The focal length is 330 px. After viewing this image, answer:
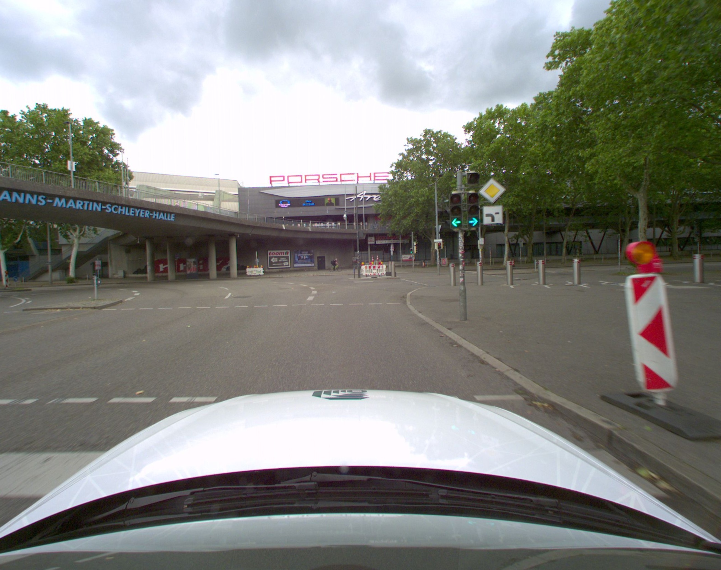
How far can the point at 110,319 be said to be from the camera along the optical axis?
9.27 m

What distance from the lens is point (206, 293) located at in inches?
710

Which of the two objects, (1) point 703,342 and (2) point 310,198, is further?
(2) point 310,198

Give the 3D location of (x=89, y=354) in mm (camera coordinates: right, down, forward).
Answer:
(-4772, 1212, 5608)

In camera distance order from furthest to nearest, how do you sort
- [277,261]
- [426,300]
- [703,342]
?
[277,261] → [426,300] → [703,342]

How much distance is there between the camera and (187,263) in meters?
46.8

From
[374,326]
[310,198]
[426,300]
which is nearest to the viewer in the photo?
[374,326]

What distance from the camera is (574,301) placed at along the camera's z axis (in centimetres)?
1096

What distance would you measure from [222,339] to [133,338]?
2.12m

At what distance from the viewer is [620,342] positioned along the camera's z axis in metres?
5.84

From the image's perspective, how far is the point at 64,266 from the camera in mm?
46358

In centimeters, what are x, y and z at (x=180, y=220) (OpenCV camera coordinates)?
(-1650, -578, 2896)

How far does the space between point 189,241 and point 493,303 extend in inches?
1768

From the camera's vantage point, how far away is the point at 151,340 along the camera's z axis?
21.8 ft

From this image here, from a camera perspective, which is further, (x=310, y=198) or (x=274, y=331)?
(x=310, y=198)

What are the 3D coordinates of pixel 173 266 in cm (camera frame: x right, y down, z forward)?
(-2250, -213, 3834)

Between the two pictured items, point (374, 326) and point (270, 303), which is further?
point (270, 303)

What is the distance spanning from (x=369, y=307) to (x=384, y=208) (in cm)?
3836

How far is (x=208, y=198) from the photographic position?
2733 inches

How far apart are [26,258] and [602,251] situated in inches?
4227

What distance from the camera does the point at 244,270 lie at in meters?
47.6

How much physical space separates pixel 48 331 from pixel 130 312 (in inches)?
128

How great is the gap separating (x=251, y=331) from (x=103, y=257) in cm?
5784
